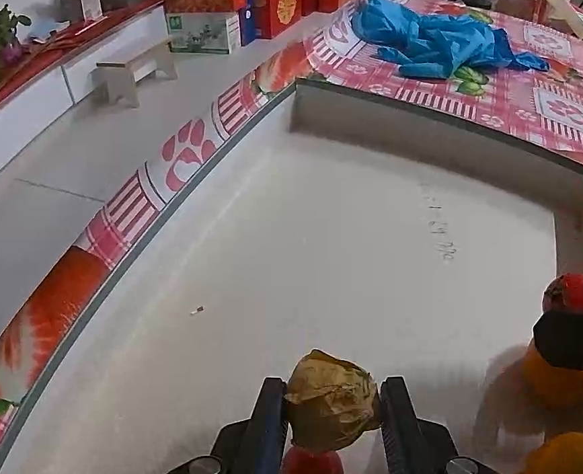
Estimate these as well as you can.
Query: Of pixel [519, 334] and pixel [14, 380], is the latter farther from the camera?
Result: No.
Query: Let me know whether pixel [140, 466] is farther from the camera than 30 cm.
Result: No.
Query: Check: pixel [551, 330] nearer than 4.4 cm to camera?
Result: No.
